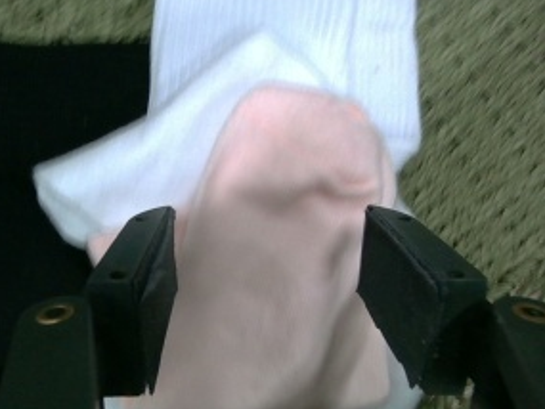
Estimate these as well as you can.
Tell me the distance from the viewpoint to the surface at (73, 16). 5.5 in or so.
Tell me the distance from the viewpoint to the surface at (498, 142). 7.3 in or so.
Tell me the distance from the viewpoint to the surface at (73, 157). 4.6 in or so.
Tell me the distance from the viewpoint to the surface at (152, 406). 4.4 in or so.
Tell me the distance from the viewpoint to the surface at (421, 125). 6.9 in or so.
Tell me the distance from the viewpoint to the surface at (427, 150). 7.0 in or so.
